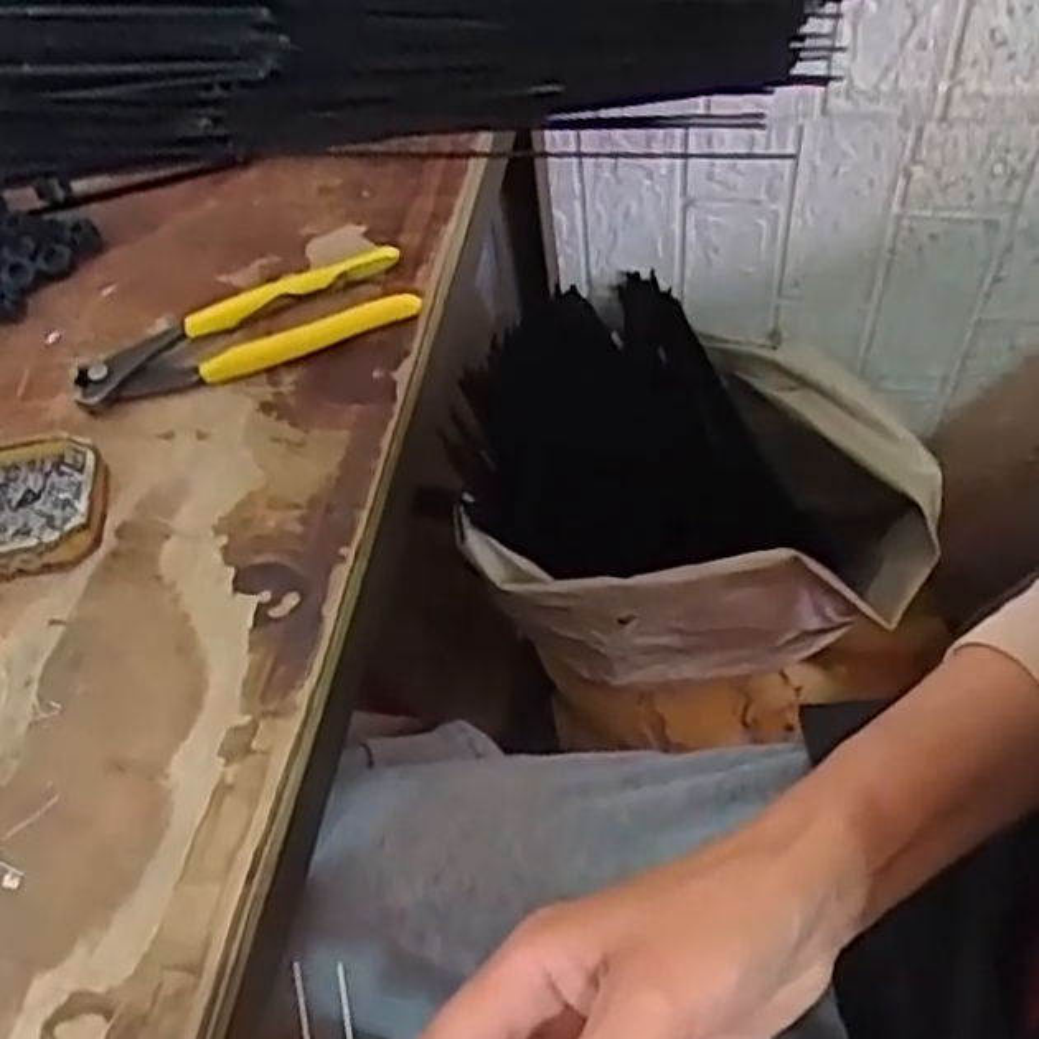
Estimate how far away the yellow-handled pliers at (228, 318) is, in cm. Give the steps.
Edges: (75, 396), (390, 245)
Actual span across the view ≈ 16.9 cm
Span in pixels = √((390 - 75)² + (396 - 245)²) = 349 px
Focal length ≈ 1060 px
Depth = focal length × actual span / span in pixels = 1060 × 16.9 / 349 = 51.3 cm
